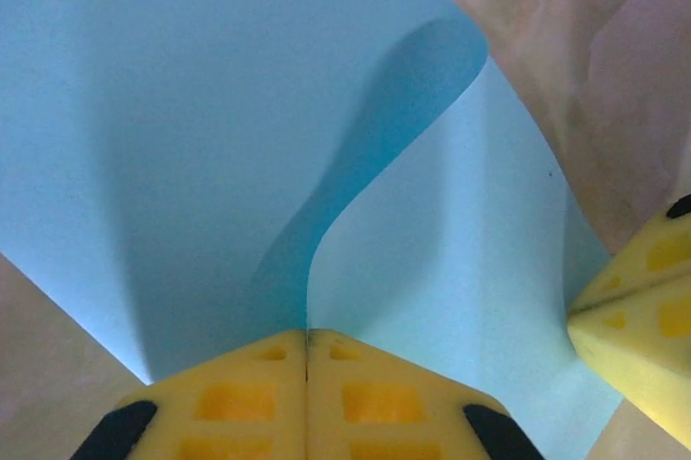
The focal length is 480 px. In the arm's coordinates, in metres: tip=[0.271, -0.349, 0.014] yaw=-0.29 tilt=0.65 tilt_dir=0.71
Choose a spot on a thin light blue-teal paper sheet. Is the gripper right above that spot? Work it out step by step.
Thin light blue-teal paper sheet: at (195, 94)
Spot straight below the gripper: (307, 323)
Error right in the image ~ -0.023 m
Error up in the image ~ 0.043 m
Image right, in the arm's axes = (cos(yaw), sin(yaw)) = (cos(-0.29), sin(-0.29)) = (0.958, -0.286)
Image up, in the arm's axes = (-sin(yaw), cos(yaw)) = (0.286, 0.958)
Move = error right * image right + error up * image up = -0.023 * (0.958, -0.286) + 0.043 * (0.286, 0.958) = (-0.010, 0.048) m
Goal = tip + move = (0.271, -0.349) + (-0.010, 0.048) = (0.261, -0.301) m
Length of the move = sqrt((-0.010)**2 + 0.048**2) = 0.049 m
Lined up (within 0.02 m)? 0.049 >= 0.02, so no
